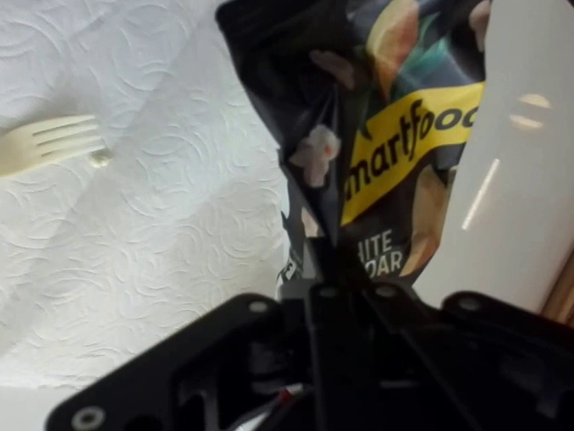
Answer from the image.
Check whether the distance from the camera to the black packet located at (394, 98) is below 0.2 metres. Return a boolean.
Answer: True
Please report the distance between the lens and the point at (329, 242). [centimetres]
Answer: Around 16.1 centimetres.
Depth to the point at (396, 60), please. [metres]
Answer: Around 0.150 metres.
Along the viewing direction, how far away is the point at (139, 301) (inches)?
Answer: Around 13.8 inches.
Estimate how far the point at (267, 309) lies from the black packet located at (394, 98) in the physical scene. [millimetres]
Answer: Around 77 millimetres.
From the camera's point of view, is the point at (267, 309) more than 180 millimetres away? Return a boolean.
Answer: False
